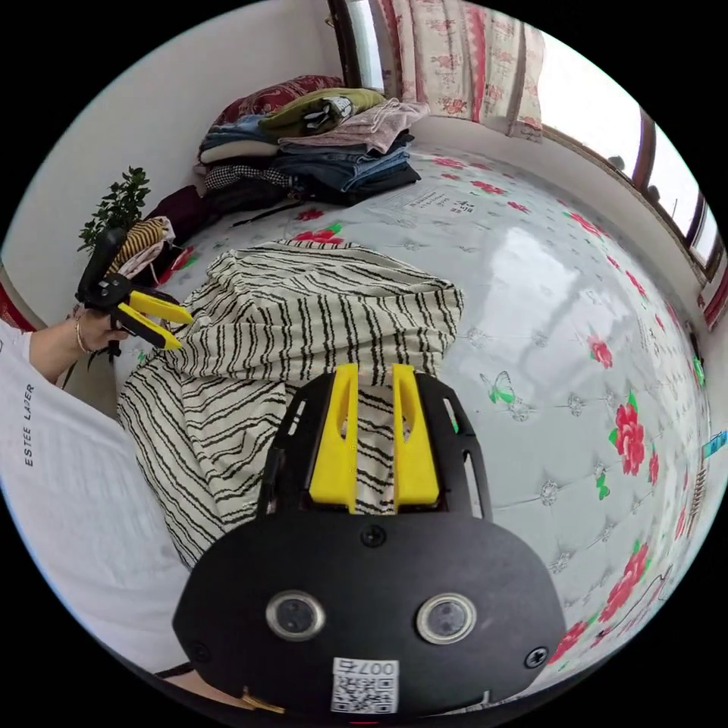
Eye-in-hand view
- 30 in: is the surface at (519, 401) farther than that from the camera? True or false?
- false
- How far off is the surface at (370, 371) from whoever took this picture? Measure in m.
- 0.300 m
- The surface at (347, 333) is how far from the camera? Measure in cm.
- 32.8 cm
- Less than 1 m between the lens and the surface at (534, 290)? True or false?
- true
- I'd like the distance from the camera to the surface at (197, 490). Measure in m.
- 0.248 m
